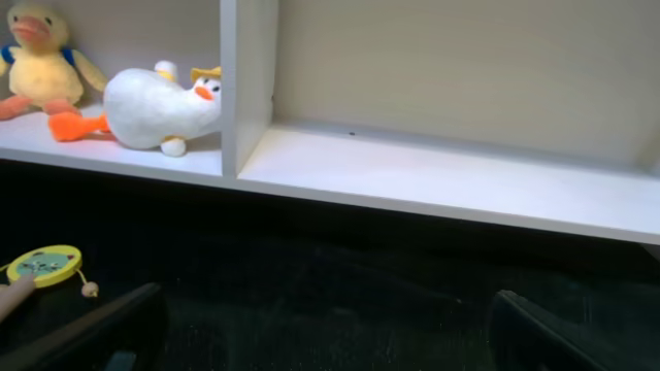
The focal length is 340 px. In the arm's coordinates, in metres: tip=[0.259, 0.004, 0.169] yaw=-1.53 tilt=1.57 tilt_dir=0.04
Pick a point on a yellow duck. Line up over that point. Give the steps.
Yellow duck: pixel (42, 62)
Where the gripper would land: below the image
Gap right in the image ≈ -0.319 m
Gap up in the image ≈ 0.312 m
Image right, in the arm's axes = (cos(yaw), sin(yaw)) = (cos(-1.53), sin(-1.53)) = (0.041, -0.999)
Image up, in the arm's axes = (-sin(yaw), cos(yaw)) = (0.999, 0.041)
Move = gap right × image right + gap up × image up = -0.319 × (0.041, -0.999) + 0.312 × (0.999, 0.041) = (0.299, 0.331) m
Target = tip + move = (0.259, 0.004) + (0.299, 0.331) = (0.558, 0.335) m
Distance to move = √(0.299² + 0.331²) = 0.446 m
Lined up to begin with (within 0.02 m)? 0.446 ≥ 0.02, so no
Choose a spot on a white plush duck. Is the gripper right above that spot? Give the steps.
White plush duck: pixel (161, 114)
Where the gripper would land: below the image
Gap right in the image ≈ -0.155 m
Gap up in the image ≈ 0.230 m
Image right, in the arm's axes = (cos(yaw), sin(yaw)) = (cos(-1.53), sin(-1.53)) = (0.041, -0.999)
Image up, in the arm's axes = (-sin(yaw), cos(yaw)) = (0.999, 0.041)
Move = gap right × image right + gap up × image up = -0.155 × (0.041, -0.999) + 0.230 × (0.999, 0.041) = (0.223, 0.164) m
Target = tip + move = (0.259, 0.004) + (0.223, 0.164) = (0.482, 0.168) m
Distance to move = √(0.223² + 0.164²) = 0.277 m
Lined up (within 0.02 m)? 0.277 ≥ 0.02, so no
